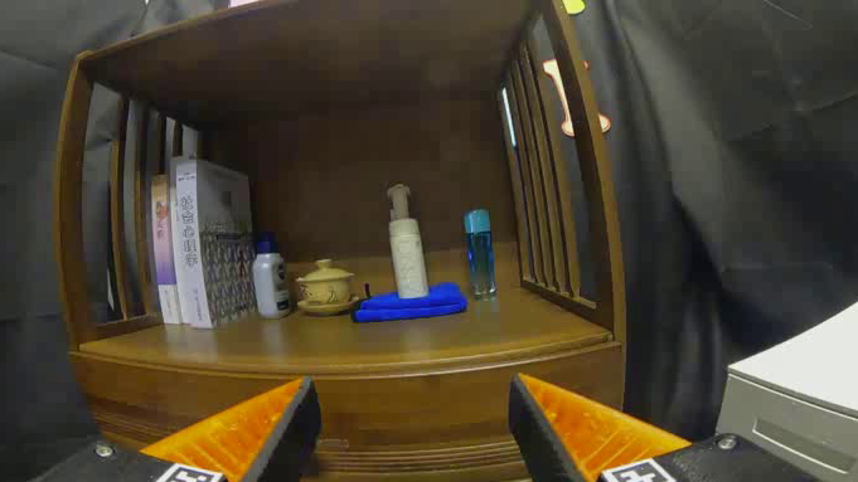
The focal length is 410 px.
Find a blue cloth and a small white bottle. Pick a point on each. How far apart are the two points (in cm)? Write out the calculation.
Blue cloth: at (446, 302), depth: about 50.1 cm
Small white bottle: at (402, 227), depth: about 60.0 cm
Offset across the image: about 11.8 cm
Depth offset = 60.0 - 50.1 = 9.9 cm
Straight-line distance = sqrt(offset across the image^2 + depth offset^2) = sqrt(11.8^2 + 9.9^2) = 15.4 cm
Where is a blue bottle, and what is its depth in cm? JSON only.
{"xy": [480, 246], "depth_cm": 58.3}
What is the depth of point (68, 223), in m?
0.329
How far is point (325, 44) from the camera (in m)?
0.454
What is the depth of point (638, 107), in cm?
117.3
